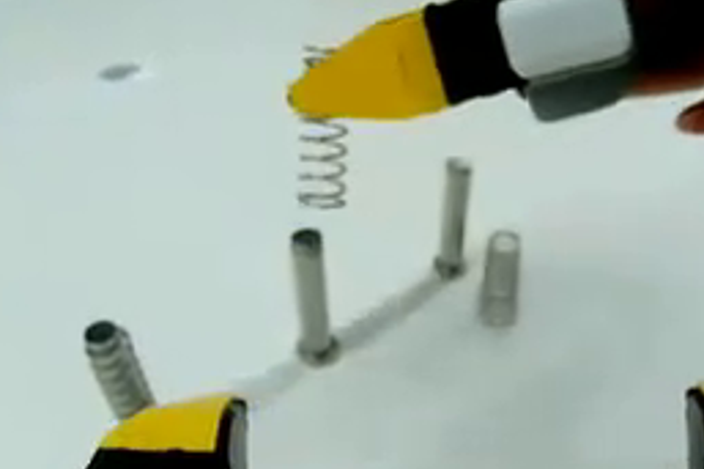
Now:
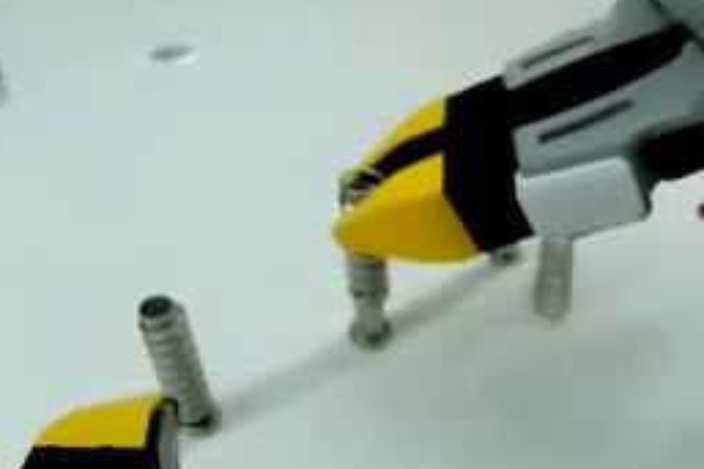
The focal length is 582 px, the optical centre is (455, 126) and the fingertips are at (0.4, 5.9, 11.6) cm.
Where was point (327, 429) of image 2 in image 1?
[279, 446]
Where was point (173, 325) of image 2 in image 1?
[119, 349]
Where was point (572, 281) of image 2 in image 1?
[518, 291]
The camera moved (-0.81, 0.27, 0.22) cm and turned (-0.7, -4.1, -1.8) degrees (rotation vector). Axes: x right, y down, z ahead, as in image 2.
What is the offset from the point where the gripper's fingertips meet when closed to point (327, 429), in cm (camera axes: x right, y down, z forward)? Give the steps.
Same point in image 1: (279, 446)
Lens distortion: too large to triangulate
Depth by eye ≈ 18.0 cm
Right of the camera ≈ -4.5 cm
Down from the camera ≈ 10.6 cm
Offset = (right, down, depth) - fingertips = (-4.5, 10.6, 18.0) - (0.4, 5.9, 11.6) = (-4.9, 4.7, 6.4) cm
Between the fingers? no
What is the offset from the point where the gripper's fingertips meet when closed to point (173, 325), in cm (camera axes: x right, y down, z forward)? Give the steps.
Same point in image 1: (119, 349)
Lens distortion: too large to triangulate
Depth by eye ≈ 14.8 cm
Right of the camera ≈ -8.2 cm
Down from the camera ≈ 5.8 cm
Offset = (right, down, depth) - fingertips = (-8.2, 5.8, 14.8) - (0.4, 5.9, 11.6) = (-8.6, -0.1, 3.2) cm
Between the fingers? no
